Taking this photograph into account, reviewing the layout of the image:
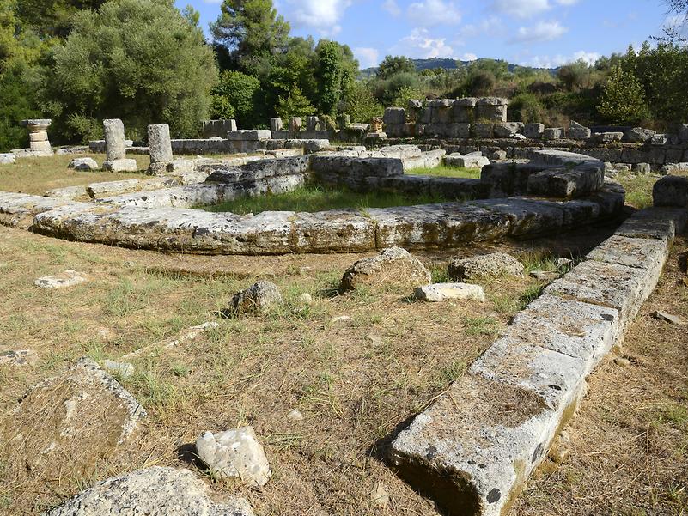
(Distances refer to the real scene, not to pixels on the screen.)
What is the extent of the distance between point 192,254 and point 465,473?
4859 millimetres

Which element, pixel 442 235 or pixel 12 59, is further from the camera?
pixel 12 59

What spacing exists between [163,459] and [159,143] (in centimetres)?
1396

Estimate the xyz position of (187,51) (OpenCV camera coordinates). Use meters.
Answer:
(-8.51, -11.28, 27.19)

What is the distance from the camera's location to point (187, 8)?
36759mm

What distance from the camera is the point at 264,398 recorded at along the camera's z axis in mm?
2520

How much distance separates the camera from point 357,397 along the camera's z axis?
8.18 ft

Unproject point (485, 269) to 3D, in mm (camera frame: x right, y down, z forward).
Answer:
(1228, 96, 4323)

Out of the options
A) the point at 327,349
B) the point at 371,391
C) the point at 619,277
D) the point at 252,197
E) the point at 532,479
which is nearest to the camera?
the point at 532,479

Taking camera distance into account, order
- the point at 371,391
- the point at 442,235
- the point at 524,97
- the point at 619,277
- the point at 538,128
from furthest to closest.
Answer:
1. the point at 524,97
2. the point at 538,128
3. the point at 442,235
4. the point at 619,277
5. the point at 371,391

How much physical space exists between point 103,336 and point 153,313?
57 cm

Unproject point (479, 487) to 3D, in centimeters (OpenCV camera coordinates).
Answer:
(49, 82, 179)

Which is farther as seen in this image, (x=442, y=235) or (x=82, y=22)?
(x=82, y=22)

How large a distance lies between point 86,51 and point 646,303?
98.4 feet

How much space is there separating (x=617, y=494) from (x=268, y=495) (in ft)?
4.65

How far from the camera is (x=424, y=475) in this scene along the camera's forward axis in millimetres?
1920

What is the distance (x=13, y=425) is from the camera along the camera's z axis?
7.55 feet

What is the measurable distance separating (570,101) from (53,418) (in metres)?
26.2

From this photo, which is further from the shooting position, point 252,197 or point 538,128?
point 538,128

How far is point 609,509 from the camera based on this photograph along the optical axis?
1.97 metres

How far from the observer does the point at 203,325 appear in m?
3.56

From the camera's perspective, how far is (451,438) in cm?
202

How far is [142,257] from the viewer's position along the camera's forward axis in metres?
6.02
